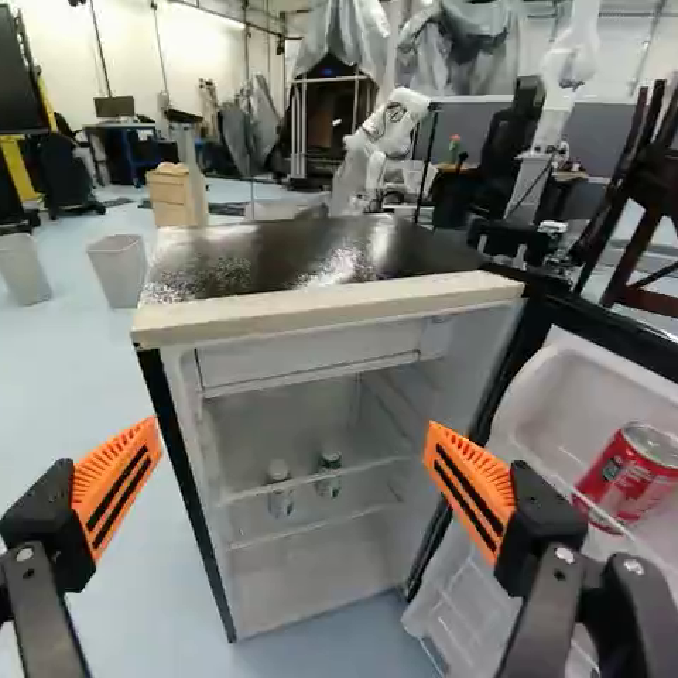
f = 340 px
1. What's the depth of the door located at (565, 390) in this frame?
0.378 meters from the camera.
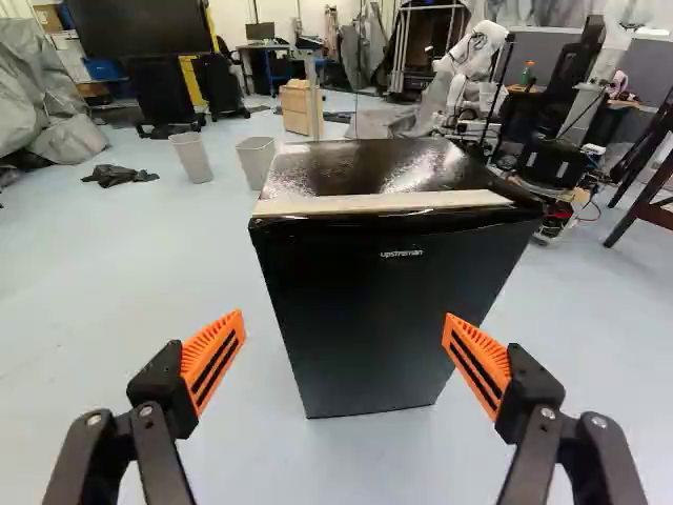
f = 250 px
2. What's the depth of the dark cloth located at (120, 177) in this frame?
2.413 meters from the camera.
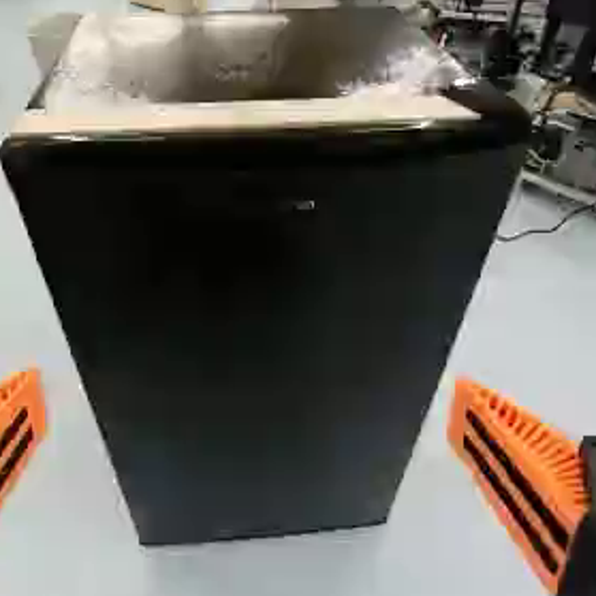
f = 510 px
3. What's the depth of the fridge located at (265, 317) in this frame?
0.571 meters from the camera.
